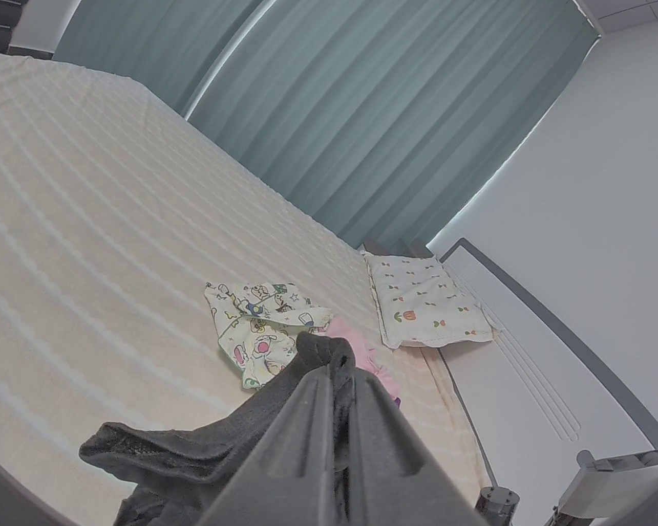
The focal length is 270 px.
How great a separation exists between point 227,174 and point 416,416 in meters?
1.092

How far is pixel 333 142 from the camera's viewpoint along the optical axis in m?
1.510

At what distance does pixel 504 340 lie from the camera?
833mm

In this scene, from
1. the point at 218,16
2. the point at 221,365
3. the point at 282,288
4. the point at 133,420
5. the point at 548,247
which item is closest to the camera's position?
the point at 133,420

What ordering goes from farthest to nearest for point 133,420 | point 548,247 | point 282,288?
point 548,247 → point 282,288 → point 133,420

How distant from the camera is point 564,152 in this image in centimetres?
102.7

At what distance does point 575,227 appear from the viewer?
801mm

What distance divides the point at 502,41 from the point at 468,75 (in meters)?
0.375

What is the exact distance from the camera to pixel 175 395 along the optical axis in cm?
32.6

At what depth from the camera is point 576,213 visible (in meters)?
0.828

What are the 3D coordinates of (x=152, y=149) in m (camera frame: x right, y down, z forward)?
(-0.593, -0.363, 0.740)

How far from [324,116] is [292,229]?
82.4 centimetres

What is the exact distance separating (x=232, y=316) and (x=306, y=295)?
31.7cm

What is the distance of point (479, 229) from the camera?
4.455ft

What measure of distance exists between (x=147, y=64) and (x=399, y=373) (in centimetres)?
225.5

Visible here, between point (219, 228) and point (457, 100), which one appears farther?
point (457, 100)

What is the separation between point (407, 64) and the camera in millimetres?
1280

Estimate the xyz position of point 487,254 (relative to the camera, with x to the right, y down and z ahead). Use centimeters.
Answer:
(78.5, -3.0, 119.8)

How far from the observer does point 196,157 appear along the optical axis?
37.14 inches

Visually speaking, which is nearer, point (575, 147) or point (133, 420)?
point (133, 420)

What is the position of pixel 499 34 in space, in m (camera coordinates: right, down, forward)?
(1.093, -1.439, 1.129)

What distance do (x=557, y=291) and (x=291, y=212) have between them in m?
1.152

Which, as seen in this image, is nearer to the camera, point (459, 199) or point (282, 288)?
point (282, 288)
